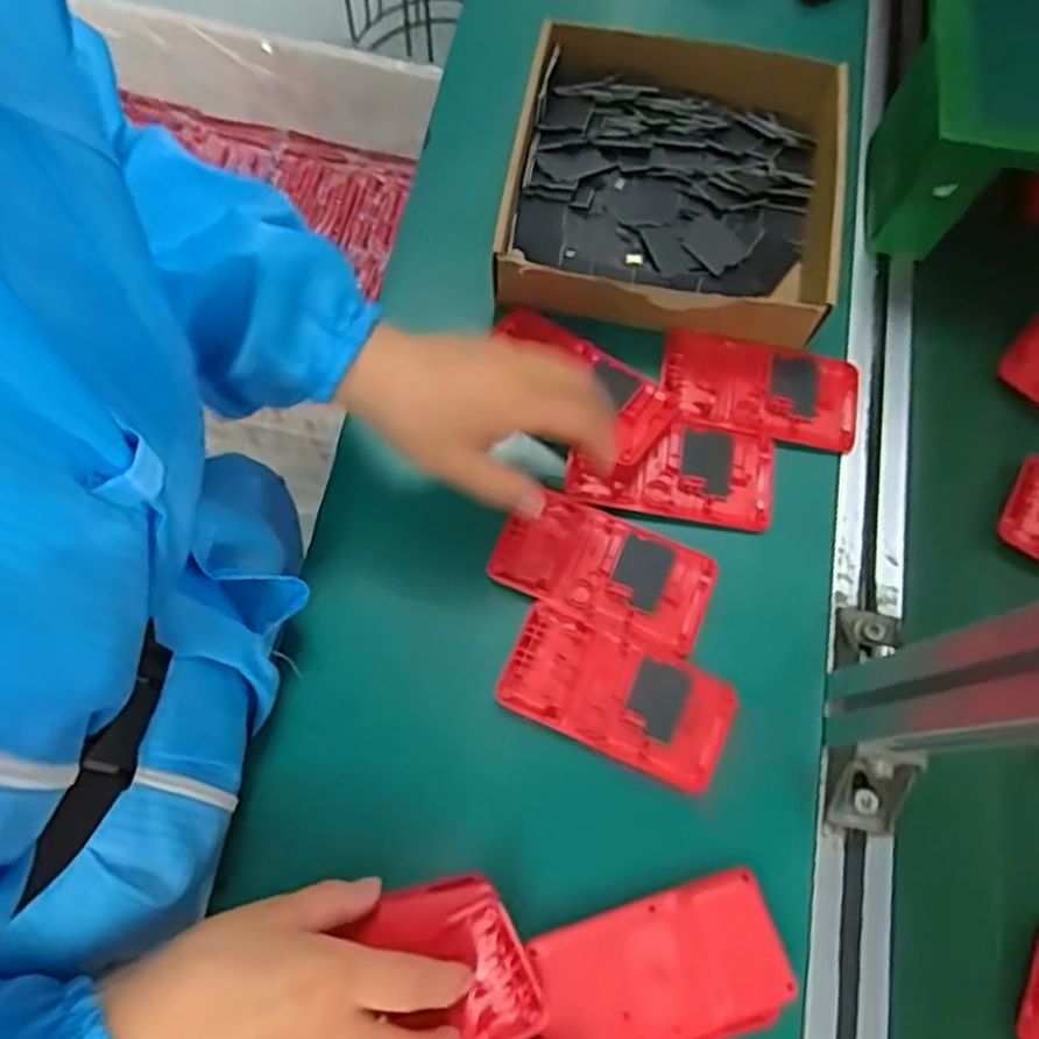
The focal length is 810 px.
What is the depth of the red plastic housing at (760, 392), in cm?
49.0
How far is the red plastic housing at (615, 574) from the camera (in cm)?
45.2
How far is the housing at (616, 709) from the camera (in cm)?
42.9
